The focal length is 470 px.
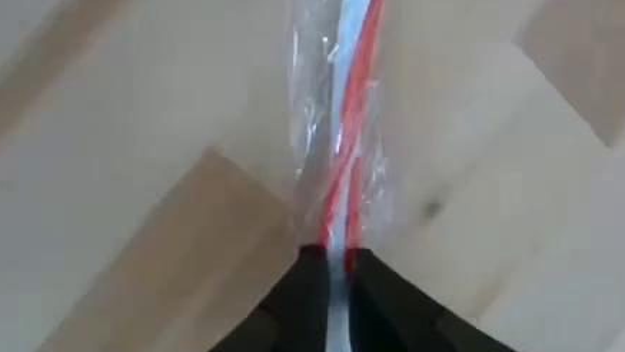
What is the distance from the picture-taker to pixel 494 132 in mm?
116

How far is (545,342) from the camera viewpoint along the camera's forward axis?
12.6 cm

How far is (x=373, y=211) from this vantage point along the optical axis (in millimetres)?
109

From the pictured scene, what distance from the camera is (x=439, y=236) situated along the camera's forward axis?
0.376ft

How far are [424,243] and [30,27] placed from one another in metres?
0.097

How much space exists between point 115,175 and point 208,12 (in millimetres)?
39

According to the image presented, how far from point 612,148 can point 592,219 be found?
0.064 ft

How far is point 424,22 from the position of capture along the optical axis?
0.108 metres

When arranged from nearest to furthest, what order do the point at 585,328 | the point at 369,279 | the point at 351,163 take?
the point at 369,279, the point at 351,163, the point at 585,328

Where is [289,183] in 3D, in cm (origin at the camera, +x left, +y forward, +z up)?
(0.5, 10.4, -0.2)

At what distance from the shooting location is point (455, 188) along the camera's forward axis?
0.376ft

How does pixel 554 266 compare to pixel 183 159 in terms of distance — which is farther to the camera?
pixel 554 266

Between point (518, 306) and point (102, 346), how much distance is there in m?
0.103

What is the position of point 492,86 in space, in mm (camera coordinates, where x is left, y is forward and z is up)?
(-43, 114, 22)

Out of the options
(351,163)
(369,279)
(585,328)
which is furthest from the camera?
(585,328)

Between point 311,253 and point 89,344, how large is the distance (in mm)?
51

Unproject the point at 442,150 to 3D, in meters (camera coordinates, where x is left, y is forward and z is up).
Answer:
(-0.031, 0.113, 0.006)

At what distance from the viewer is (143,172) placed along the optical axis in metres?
0.095

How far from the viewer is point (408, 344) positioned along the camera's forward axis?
0.205 feet

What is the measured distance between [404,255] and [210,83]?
60 millimetres

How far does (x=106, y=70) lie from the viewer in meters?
0.092

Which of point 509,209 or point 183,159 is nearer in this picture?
point 183,159

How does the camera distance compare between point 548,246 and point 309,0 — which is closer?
point 309,0
